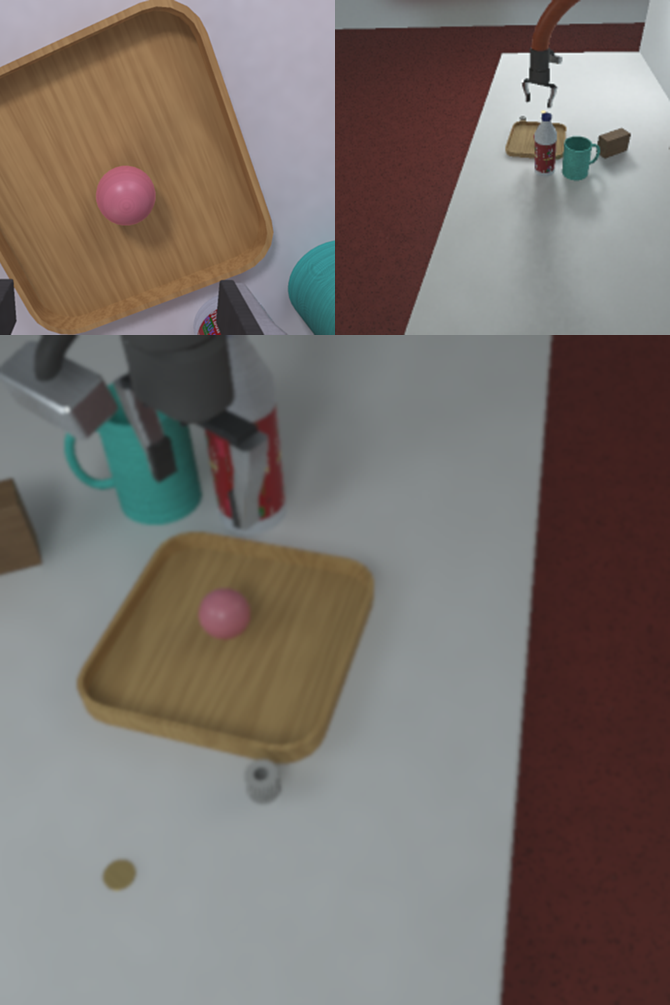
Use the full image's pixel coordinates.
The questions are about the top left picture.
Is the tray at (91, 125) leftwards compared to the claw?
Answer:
Yep
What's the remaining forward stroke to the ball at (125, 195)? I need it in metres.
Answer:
0.11m
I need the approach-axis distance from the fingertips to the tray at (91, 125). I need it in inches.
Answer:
6in
